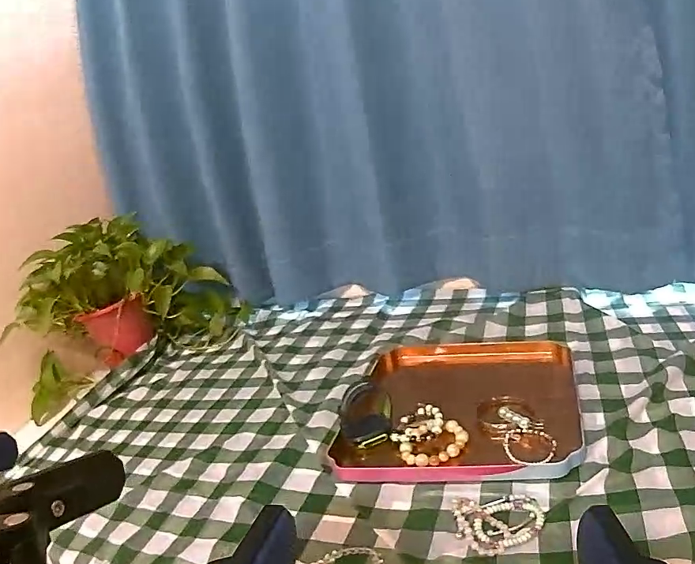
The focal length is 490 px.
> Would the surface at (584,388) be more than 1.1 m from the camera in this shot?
no
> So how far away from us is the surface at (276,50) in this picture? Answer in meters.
0.809 m
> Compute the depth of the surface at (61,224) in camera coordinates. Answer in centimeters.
93.6 cm
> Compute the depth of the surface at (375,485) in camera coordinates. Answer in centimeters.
42.2 cm
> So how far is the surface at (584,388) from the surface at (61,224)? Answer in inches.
40.8 in
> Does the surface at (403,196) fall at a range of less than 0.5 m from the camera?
no
